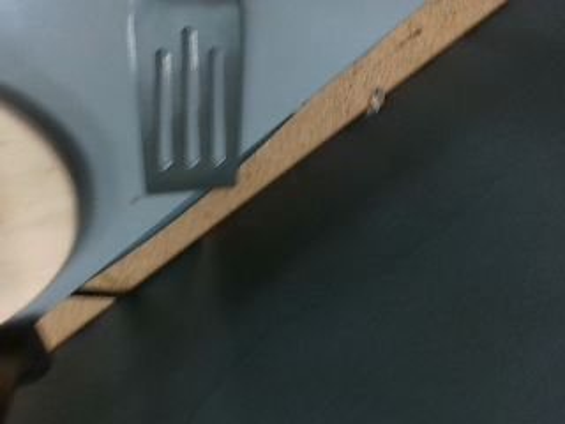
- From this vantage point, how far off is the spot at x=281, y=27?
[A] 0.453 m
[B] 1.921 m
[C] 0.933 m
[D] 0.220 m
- [D] 0.220 m
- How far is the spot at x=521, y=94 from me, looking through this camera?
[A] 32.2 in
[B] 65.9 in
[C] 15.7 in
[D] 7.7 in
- [C] 15.7 in
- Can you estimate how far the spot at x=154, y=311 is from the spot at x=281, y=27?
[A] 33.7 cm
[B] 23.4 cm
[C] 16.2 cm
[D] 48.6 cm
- [A] 33.7 cm
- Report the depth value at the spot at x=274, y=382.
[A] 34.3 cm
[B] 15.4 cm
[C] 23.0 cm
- [A] 34.3 cm
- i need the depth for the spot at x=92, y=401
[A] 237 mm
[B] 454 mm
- [B] 454 mm
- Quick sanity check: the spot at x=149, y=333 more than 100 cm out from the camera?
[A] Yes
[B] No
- [B] No
